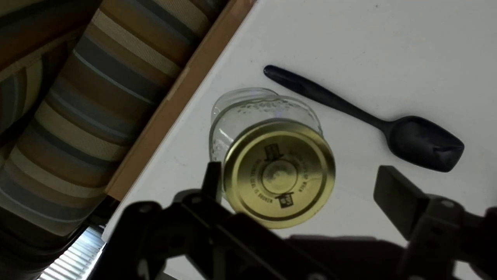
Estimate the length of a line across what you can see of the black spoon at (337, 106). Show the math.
Physical size ≈ 24.3 cm
Endpoints: (265, 75), (459, 158)
Size in the image = √((459 − 265)² + (158 − 75)²) = 211 px
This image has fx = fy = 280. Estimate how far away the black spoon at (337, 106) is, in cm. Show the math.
Distance from the camera = focal length × physical size / size in the image = 280 × 24.3 / 211 = 32.2 cm
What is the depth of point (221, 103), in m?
0.308
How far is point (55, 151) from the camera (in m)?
0.366
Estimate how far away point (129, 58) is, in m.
0.346
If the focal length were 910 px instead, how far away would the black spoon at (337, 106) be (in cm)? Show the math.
Distance from the camera = focal length × physical size / size in the image = 910 × 24.3 / 211 = 104.8 cm
